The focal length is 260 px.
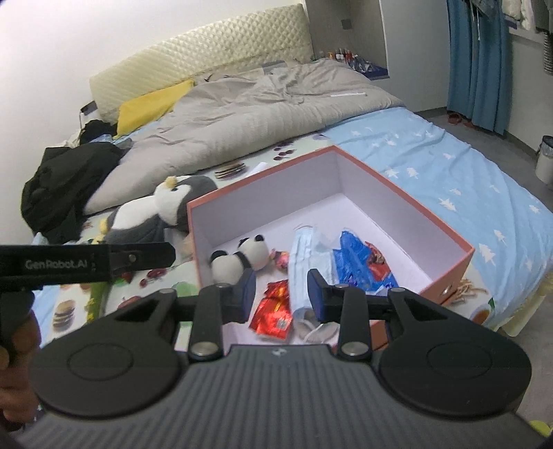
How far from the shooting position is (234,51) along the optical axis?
163.1 cm

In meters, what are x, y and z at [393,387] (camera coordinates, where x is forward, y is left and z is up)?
(0.041, -0.023, -0.036)

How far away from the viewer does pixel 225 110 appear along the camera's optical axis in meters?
0.960

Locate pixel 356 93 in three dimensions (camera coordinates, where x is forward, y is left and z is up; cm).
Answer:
(93.9, -31.0, 49.3)

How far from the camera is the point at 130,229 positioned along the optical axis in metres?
0.471

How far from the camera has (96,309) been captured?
15.80 inches

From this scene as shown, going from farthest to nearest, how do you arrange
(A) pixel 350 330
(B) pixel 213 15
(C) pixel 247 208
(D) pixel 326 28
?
(D) pixel 326 28
(B) pixel 213 15
(C) pixel 247 208
(A) pixel 350 330

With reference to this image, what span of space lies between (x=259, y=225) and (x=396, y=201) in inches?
10.91

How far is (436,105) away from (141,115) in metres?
2.420

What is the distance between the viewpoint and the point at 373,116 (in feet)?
2.681

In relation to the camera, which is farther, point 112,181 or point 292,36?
point 292,36

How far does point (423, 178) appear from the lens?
527 millimetres

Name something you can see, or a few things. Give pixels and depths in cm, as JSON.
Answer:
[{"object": "blue wrapper", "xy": [356, 263], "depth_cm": 33.7}, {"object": "bed sheet", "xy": [449, 166], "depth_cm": 53.5}]

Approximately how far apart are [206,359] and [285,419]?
2.6 centimetres

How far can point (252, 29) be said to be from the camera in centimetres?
155.7

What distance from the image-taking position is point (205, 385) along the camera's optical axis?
43 millimetres

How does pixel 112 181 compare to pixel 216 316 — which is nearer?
pixel 216 316

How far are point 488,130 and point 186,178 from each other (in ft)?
7.800
